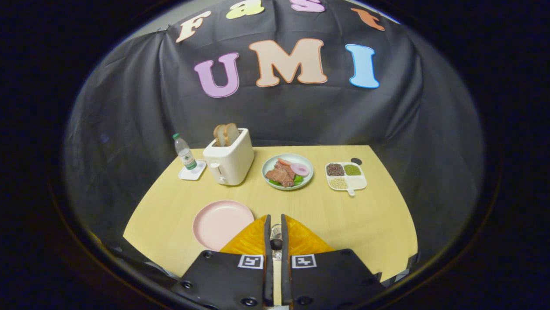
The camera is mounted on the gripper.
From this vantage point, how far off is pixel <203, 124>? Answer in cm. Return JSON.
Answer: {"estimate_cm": 82.1}
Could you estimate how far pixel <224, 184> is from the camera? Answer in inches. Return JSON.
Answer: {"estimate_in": 21.4}
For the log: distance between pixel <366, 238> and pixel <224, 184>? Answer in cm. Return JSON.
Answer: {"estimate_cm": 55.8}
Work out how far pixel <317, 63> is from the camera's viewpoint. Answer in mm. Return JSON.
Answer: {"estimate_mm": 543}
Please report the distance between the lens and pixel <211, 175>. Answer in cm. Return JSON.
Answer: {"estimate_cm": 59.8}
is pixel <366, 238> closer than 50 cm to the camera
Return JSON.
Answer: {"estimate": true}
